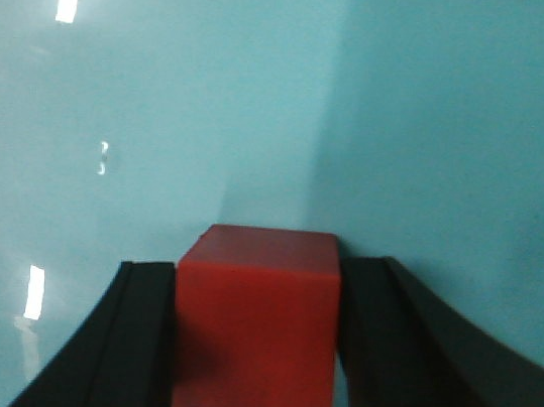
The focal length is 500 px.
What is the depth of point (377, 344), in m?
0.085
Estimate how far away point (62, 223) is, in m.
0.158
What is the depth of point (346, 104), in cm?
14.1
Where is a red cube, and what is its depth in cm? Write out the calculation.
Location: (256, 307)
Edge pixels: (177, 319), (336, 326)
Apparent size = √((336 - 177)² + (326 - 319)²) = 159 px
True size ≈ 3.2 cm
Distance from the camera = focal length × true size / apparent size = 500 × 3.2 / 159 = 10.1 cm
